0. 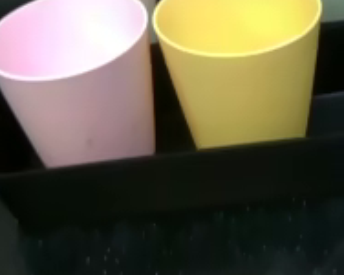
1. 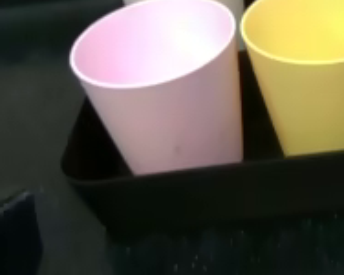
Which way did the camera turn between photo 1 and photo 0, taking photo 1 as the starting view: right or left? right
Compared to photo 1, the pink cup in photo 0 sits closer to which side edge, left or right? left
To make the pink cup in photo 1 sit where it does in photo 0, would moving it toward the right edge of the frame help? no
